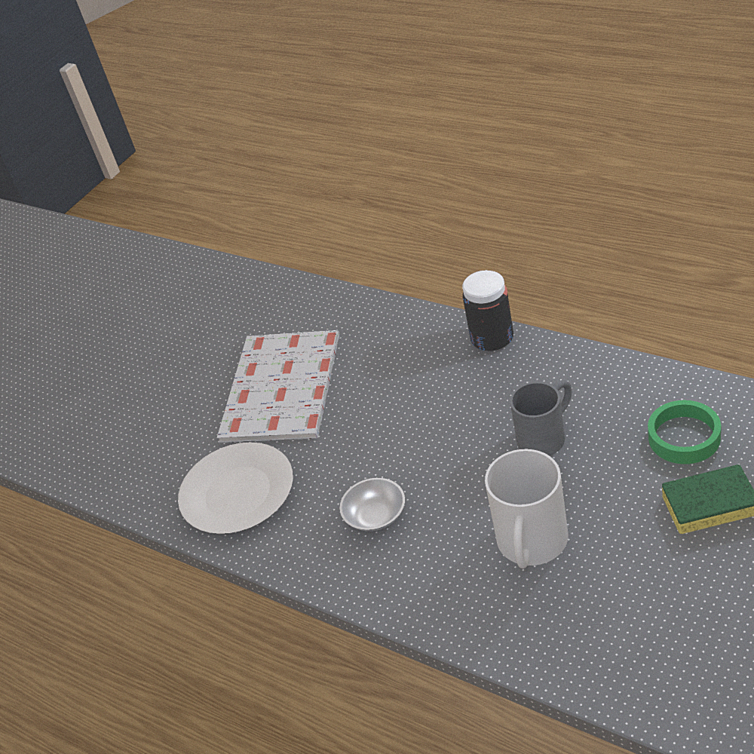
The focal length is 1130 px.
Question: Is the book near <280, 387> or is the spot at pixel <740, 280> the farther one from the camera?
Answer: the spot at pixel <740, 280>

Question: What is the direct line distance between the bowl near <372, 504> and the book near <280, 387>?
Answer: 0.9 feet

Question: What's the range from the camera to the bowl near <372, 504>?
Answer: 5.0 feet

